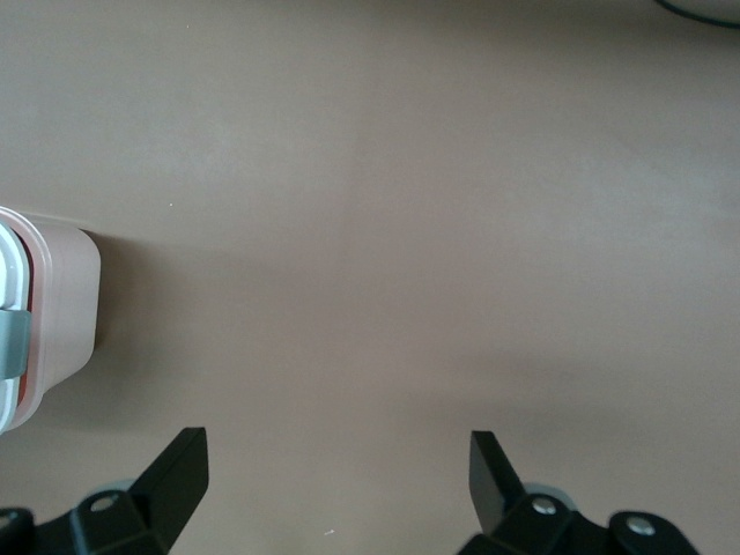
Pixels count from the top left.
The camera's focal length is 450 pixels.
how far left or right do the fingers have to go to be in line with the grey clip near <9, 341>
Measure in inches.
Left 13.4 in.

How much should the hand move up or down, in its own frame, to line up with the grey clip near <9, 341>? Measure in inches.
Down 1.3 in.

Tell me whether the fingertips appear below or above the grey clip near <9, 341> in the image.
Below.

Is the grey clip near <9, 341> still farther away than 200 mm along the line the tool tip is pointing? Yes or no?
Yes.

